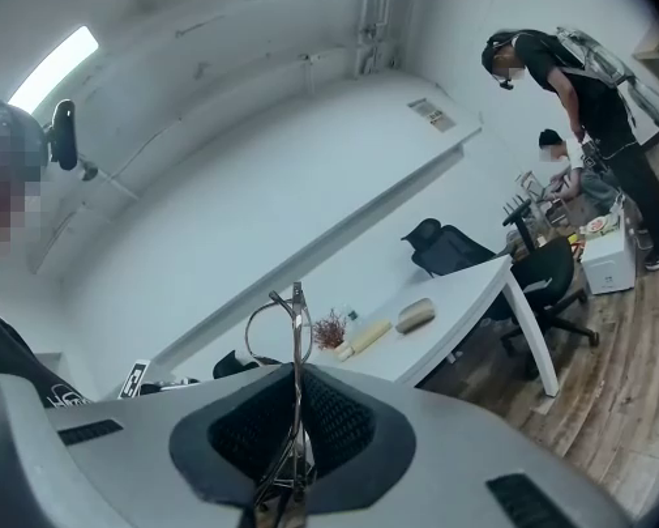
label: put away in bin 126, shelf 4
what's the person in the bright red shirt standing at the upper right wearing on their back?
the person standing there is wearing a black shirt, not a red one, with a clear-looking backpack.
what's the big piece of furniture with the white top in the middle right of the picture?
a white table
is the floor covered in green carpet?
no, it's a brown wood-look floor.
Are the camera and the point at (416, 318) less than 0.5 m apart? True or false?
False.
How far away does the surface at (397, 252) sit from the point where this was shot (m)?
1.68
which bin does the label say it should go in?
bin 126
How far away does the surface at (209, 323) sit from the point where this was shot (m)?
1.40
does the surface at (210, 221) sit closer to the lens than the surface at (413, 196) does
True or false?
True.
